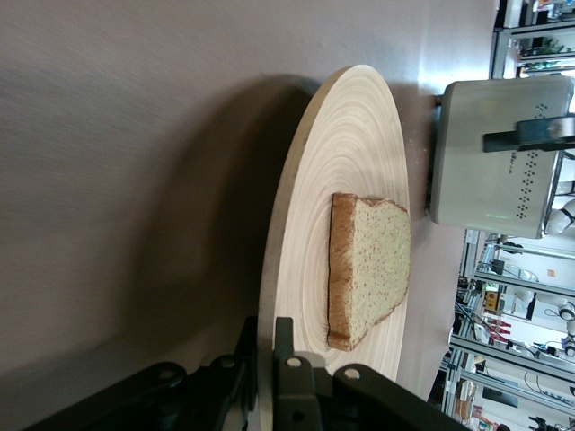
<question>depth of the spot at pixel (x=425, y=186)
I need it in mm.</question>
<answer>About 575 mm</answer>
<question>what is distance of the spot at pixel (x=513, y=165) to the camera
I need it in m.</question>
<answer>About 0.502 m</answer>
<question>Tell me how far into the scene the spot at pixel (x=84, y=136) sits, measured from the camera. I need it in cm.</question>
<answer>About 12.3 cm</answer>
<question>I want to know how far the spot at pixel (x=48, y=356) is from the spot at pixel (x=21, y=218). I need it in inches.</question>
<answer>About 2.0 in</answer>
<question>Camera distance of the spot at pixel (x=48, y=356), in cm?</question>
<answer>About 12.4 cm</answer>
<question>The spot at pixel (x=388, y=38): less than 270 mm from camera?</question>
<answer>No</answer>
